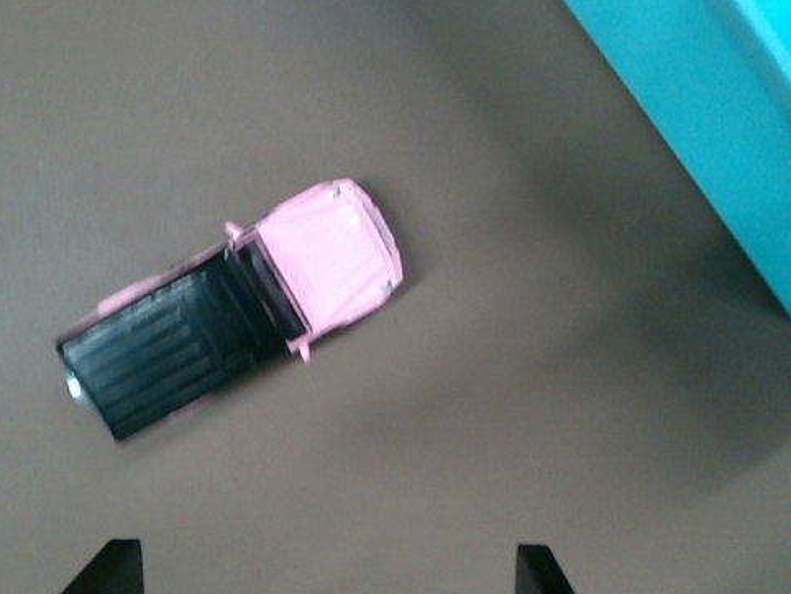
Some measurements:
1. Should the camera pan right to bring the pink jeep toy to the centre of the shot?
[A] yes
[B] no
B
2. Is a leftward sweep from the image centre the one that risks meeting the pink jeep toy?
[A] yes
[B] no
A
